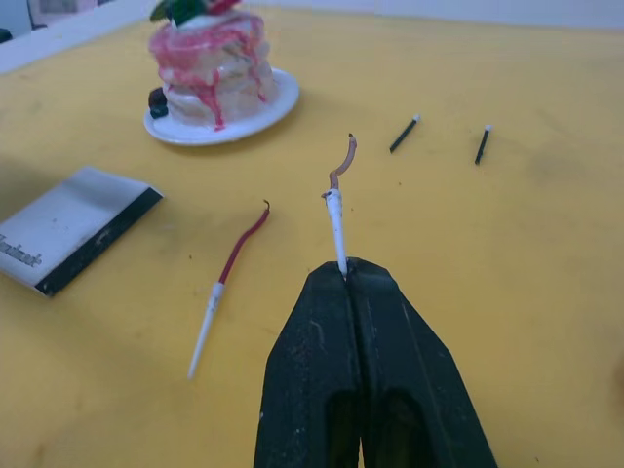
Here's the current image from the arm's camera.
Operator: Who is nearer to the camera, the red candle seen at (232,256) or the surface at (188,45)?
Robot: It looks like the red candle seen at (232,256) is nearer.
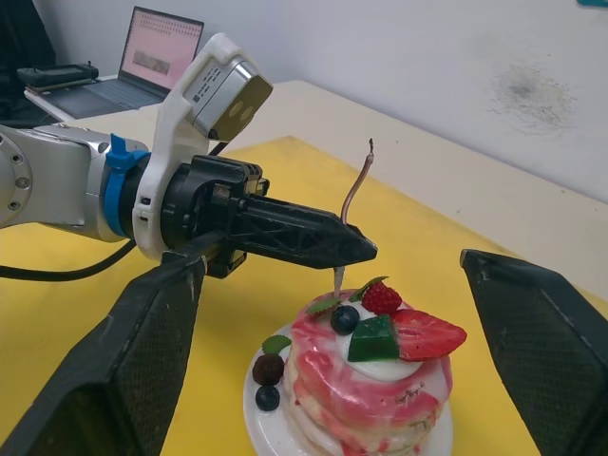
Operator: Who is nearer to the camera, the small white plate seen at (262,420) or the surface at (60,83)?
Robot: It looks like the small white plate seen at (262,420) is nearer.
